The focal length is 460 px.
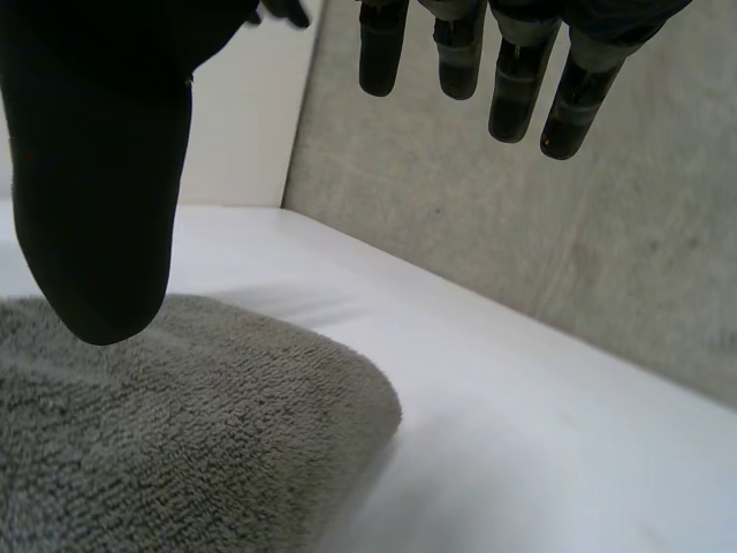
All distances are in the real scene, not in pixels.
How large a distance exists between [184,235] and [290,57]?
16.82 inches

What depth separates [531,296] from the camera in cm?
66.4

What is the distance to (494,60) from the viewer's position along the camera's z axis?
2.187ft

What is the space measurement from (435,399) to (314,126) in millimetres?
673

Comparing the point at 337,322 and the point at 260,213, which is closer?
the point at 337,322

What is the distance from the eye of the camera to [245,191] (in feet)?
2.878

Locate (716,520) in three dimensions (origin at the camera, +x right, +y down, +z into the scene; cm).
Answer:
(26.0, 18.3, 33.3)

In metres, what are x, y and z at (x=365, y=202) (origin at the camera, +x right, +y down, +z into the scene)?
(0.002, -0.130, 0.842)

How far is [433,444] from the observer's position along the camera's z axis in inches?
13.10

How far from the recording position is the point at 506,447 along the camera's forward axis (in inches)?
13.82

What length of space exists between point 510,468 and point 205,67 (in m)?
0.712

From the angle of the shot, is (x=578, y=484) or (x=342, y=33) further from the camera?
(x=342, y=33)

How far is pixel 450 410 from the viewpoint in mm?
379

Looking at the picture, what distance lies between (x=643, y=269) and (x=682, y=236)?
5.7 centimetres

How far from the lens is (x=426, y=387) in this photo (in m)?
0.402

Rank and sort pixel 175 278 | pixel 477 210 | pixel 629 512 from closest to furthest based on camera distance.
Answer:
pixel 629 512 → pixel 175 278 → pixel 477 210

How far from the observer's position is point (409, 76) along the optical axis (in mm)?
760

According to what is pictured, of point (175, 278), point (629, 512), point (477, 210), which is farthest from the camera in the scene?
point (477, 210)

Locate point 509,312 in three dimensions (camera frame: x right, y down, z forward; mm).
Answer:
(213, 59, 665)

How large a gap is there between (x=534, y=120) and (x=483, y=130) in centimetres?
7.8

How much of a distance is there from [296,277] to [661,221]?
0.458 meters

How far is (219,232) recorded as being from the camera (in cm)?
68.2

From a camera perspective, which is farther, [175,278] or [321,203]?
[321,203]
